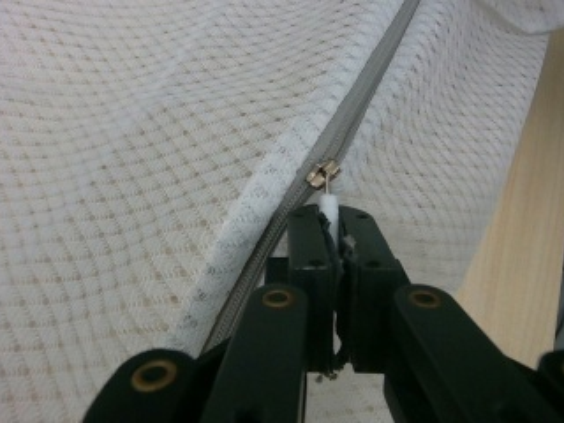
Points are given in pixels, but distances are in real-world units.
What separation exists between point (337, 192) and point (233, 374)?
99 millimetres

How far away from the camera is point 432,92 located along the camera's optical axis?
184mm

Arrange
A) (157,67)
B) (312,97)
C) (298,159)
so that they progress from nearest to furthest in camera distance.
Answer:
(298,159) < (312,97) < (157,67)

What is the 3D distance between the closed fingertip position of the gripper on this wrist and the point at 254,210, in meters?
0.022

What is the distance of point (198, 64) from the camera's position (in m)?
0.176

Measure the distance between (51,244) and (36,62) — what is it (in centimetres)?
8.3

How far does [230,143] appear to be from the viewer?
14.1cm

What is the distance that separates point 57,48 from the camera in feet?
0.563

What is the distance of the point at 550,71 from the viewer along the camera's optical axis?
248 millimetres

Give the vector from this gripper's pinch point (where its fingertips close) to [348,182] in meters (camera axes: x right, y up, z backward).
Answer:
(0.012, 0.013, -0.038)

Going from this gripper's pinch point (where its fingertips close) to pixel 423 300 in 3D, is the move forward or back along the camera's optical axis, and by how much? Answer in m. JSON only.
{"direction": "back", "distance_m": 0.039}

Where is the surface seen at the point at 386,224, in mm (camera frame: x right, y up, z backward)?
(44, -6, -158)

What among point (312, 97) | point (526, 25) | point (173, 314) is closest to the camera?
point (173, 314)

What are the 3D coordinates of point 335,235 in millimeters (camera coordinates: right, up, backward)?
(16, -7, -110)

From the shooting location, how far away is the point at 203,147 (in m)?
0.145

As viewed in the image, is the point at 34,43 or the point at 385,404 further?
the point at 34,43

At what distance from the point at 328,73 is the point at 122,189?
95mm

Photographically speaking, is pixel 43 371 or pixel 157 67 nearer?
pixel 43 371

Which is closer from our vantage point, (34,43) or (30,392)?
(30,392)

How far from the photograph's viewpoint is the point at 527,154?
214 mm

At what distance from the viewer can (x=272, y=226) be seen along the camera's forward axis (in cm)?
12.0

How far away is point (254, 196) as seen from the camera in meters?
0.115

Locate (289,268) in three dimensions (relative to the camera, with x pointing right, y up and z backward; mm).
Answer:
(2, -12, -80)

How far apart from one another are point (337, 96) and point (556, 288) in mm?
145

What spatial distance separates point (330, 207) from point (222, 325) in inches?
1.91

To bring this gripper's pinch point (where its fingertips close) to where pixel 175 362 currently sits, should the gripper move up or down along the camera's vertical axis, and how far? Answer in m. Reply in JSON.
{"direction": "down", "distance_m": 0.021}

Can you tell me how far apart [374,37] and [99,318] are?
0.527 feet
